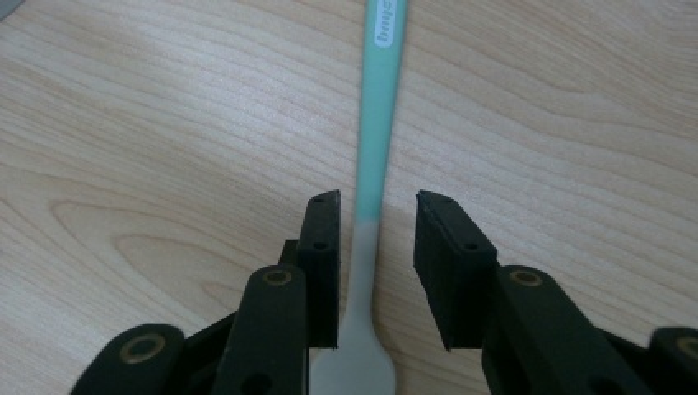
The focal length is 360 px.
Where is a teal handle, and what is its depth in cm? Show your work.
Position in the image: (384, 78)
Edge pixels: (361, 109), (393, 110)
Size in the image = √((393 − 361)² + (110 − 109)²) = 32 px
Physical size ≈ 1.2 cm
Depth = focal length × physical size / size in the image = 360 × 1.2 / 32 = 13.5 cm
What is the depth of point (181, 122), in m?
0.14
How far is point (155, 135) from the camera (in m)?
0.14
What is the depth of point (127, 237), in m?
0.14
